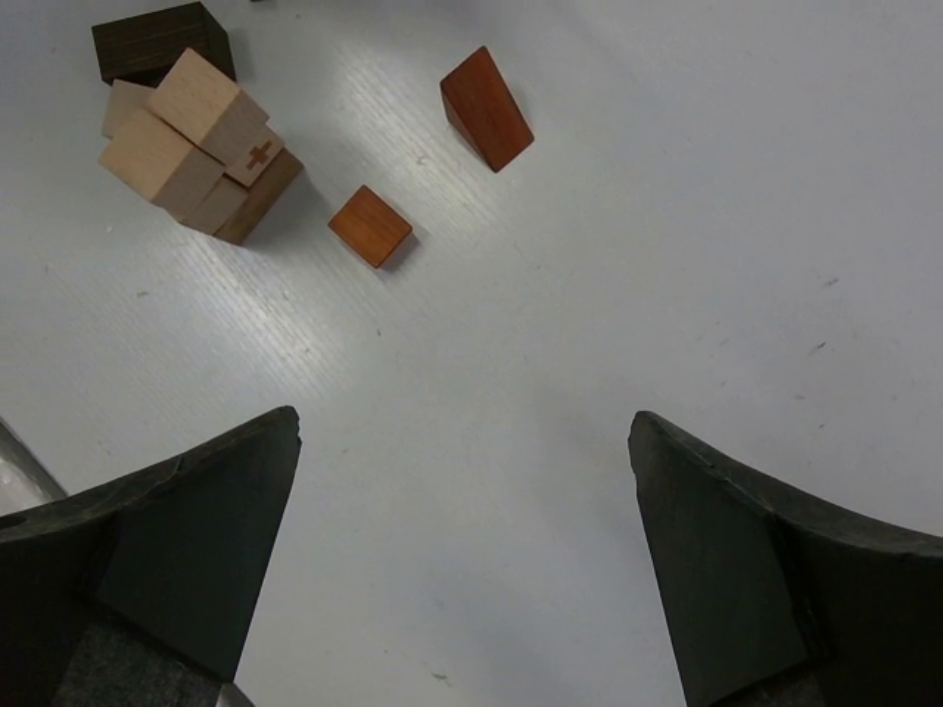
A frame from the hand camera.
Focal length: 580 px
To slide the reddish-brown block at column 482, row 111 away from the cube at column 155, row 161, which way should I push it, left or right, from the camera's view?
right
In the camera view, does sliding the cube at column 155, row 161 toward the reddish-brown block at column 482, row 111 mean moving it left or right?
right
